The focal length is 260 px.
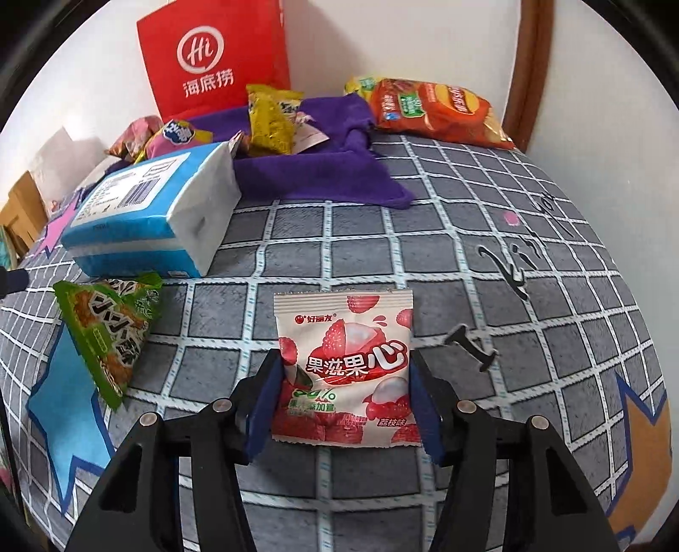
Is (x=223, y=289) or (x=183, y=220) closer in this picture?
(x=183, y=220)

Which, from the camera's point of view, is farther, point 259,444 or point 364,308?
point 364,308

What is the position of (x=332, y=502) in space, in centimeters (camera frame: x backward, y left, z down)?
(-7.9, 0.5, 8.6)

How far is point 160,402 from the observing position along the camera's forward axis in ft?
0.333

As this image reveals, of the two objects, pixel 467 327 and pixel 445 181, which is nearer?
pixel 467 327

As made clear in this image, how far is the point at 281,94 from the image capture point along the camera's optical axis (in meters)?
0.204

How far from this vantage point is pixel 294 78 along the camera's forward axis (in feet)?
1.206

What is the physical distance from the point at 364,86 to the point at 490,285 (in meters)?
0.347

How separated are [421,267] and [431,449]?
0.108m

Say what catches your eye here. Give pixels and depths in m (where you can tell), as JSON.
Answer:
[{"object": "green snack packet", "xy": [110, 331]}, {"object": "red paper bag", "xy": [211, 59]}, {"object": "orange chip bag", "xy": [437, 111], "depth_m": 0.258}, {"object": "grey checked cloth", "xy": [424, 254], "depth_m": 0.159}]

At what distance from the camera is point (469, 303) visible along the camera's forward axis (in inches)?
5.40

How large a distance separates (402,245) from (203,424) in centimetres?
14.7

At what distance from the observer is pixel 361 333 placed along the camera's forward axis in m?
0.109

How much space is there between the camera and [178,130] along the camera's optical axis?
189mm

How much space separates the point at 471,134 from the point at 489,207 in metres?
0.155

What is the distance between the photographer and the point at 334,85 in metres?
0.386

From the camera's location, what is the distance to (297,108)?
0.217m

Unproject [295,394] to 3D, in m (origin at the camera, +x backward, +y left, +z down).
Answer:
(-0.102, 0.021, 0.044)
